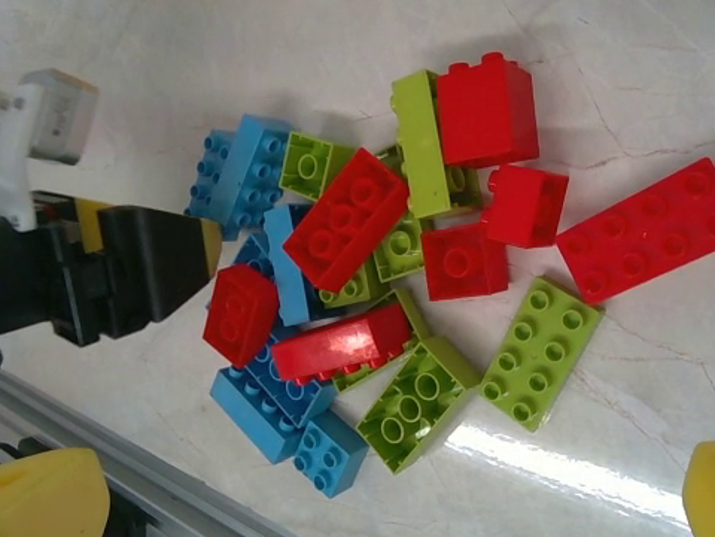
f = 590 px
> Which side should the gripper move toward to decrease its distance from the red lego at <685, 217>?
right
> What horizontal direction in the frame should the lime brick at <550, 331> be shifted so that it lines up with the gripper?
left
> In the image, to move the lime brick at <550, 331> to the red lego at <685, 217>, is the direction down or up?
up
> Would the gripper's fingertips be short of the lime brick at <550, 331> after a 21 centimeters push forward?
no
